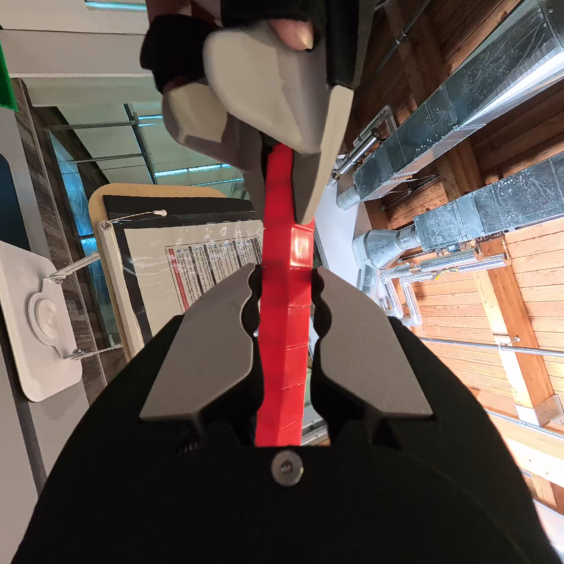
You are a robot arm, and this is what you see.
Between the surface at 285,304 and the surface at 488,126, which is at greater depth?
The surface at 488,126
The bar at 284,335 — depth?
135 millimeters
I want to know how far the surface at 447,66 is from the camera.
2281 millimeters
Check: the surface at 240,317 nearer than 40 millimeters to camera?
Nope
